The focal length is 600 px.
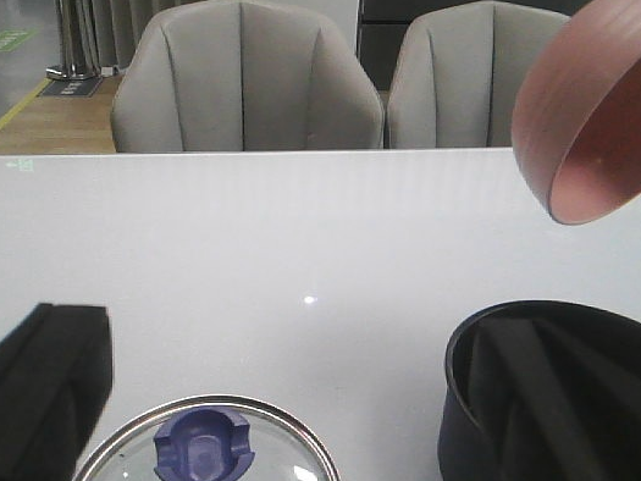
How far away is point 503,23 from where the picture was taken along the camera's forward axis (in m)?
1.190

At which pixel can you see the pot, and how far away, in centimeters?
(463,465), 36.2 centimeters

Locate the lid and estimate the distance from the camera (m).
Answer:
(203, 465), 0.350 m

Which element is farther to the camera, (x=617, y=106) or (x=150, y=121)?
(x=150, y=121)

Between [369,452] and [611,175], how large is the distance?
0.238 meters

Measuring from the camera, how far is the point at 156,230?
2.231 feet

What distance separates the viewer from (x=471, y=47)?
1176 millimetres

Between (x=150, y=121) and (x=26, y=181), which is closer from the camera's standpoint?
(x=26, y=181)

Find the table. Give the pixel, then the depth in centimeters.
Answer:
(275, 241), 67.0 centimeters

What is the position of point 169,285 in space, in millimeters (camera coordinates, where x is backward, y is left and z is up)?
(-590, 150, -44)

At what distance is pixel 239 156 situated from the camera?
34.39 inches

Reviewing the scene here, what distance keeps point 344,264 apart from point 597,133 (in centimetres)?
33.8

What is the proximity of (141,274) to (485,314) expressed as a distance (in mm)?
348

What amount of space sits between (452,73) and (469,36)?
86 mm

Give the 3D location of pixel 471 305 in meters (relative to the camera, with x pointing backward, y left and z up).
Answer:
(-0.582, -0.144, -0.062)

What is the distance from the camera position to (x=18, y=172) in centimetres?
79.0

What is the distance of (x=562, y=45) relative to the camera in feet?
0.870

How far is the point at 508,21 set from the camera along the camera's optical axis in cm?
118.7

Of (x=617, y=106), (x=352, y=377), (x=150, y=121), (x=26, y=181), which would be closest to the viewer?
(x=617, y=106)

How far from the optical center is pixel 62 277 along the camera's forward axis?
0.592m
